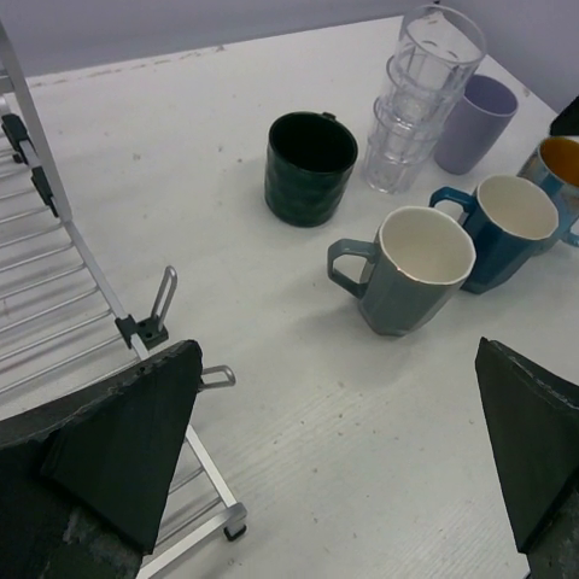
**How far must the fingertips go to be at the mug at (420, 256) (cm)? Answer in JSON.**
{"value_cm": 28.6}

